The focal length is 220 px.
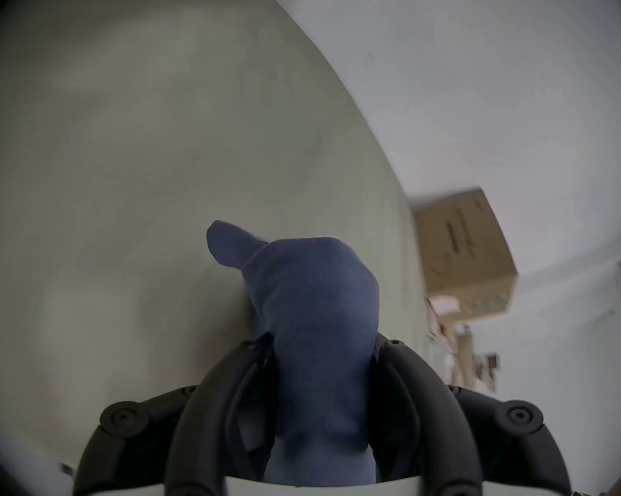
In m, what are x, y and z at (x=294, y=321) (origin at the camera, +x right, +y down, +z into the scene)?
(-0.007, 0.031, 0.089)

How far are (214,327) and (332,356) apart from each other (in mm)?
122

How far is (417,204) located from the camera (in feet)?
4.283

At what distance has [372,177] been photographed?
2.208ft

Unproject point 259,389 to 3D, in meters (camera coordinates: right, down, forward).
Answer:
(-0.021, 0.056, 0.076)

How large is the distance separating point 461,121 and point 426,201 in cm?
56.6

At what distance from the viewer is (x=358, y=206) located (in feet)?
1.598

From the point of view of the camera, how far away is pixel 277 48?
0.377m

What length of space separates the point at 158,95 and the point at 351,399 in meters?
0.278

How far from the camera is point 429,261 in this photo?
1109 mm

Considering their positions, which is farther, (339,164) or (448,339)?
(448,339)

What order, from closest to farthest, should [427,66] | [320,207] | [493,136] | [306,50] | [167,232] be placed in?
[167,232], [320,207], [306,50], [427,66], [493,136]

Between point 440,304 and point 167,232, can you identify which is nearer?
point 167,232

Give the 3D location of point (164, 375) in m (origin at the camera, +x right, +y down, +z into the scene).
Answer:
(-0.104, 0.090, 0.118)

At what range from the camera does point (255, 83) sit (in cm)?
28.3

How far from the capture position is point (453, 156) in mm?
967

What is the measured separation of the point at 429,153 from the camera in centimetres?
100.0

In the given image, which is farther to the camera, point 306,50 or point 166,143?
point 306,50

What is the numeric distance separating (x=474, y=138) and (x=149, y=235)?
4.318ft

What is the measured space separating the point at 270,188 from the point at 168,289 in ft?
0.552

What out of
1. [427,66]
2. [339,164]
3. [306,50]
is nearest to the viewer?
[339,164]

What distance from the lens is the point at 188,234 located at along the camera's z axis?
6.53 inches

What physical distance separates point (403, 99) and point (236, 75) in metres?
0.879
